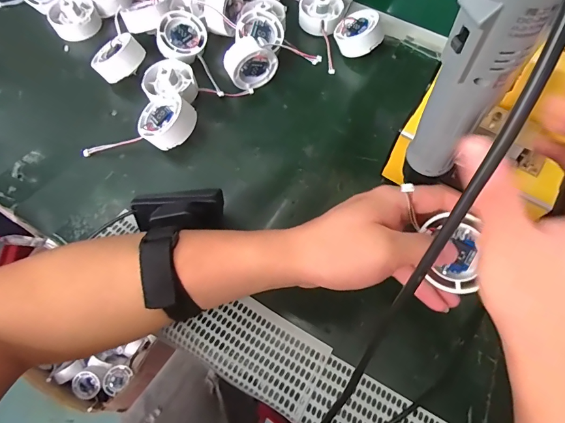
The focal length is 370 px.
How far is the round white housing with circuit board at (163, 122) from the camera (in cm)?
36.8
